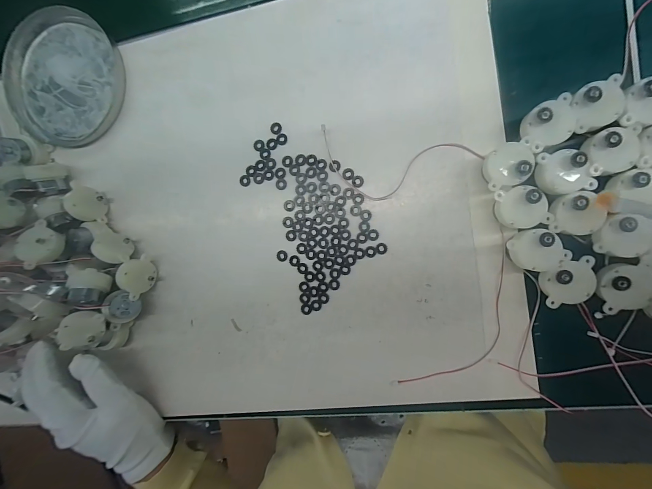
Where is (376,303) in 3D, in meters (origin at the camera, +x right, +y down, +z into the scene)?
(0.046, 0.054, 0.258)

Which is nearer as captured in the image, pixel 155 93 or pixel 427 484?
pixel 427 484

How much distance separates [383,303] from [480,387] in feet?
0.36

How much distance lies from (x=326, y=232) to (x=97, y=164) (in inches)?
9.50

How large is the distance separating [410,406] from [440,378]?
38 millimetres

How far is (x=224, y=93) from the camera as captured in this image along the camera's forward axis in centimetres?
27.4

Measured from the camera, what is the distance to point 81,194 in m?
0.28

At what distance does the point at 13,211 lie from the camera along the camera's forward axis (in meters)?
0.25

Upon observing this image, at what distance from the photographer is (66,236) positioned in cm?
27.2

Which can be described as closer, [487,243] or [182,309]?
[487,243]

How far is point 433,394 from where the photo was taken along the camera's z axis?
0.827 feet

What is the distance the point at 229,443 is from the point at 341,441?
1.368ft

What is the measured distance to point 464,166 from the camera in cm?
24.2

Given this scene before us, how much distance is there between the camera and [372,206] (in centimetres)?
25.6

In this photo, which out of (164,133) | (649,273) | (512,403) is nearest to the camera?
(649,273)

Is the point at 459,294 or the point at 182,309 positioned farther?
the point at 182,309

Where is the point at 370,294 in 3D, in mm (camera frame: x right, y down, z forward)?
(41, 46, 259)

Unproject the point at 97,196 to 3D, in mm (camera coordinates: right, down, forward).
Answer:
(-228, -48, 282)

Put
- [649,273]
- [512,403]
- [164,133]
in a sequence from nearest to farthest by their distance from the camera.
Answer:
[649,273], [512,403], [164,133]

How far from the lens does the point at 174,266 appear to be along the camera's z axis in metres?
0.29

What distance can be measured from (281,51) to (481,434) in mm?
391

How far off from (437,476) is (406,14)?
0.37 metres

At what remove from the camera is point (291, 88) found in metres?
0.26
